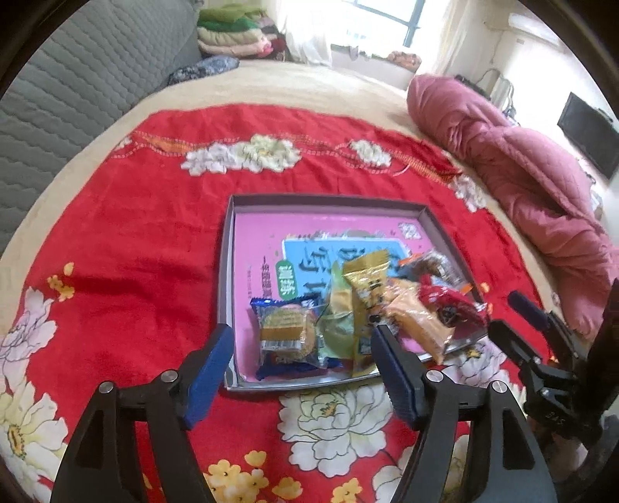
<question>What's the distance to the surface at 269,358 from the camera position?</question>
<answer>The surface at 269,358 sits about 181mm away.</answer>
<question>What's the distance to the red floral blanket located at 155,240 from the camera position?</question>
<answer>The red floral blanket located at 155,240 sits about 236mm away.</answer>
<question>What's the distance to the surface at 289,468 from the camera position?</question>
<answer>The surface at 289,468 sits about 141mm away.</answer>
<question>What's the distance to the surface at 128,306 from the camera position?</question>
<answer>The surface at 128,306 sits about 199mm away.</answer>
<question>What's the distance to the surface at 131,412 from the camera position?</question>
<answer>The surface at 131,412 sits about 53mm away.</answer>
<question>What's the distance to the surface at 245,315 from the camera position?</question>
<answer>The surface at 245,315 sits about 220mm away.</answer>
